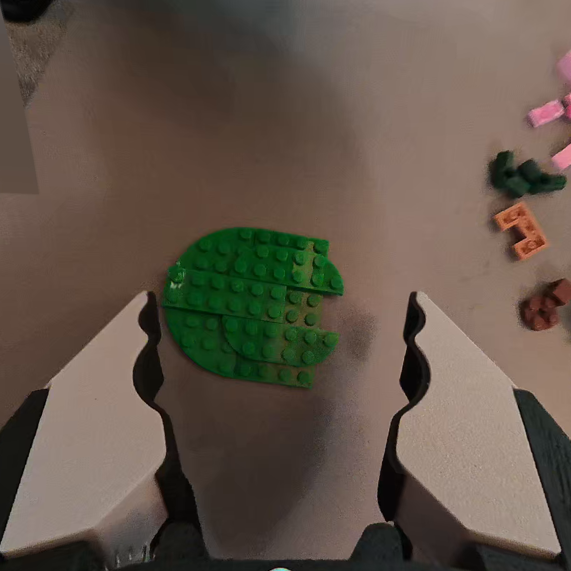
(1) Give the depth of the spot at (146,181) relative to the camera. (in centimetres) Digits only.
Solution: 17.3
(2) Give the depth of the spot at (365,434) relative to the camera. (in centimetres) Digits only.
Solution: 15.5
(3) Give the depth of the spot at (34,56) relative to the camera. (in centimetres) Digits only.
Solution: 18.9
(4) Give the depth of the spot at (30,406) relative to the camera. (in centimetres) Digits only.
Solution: 8.0
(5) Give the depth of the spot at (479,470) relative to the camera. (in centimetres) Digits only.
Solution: 6.7
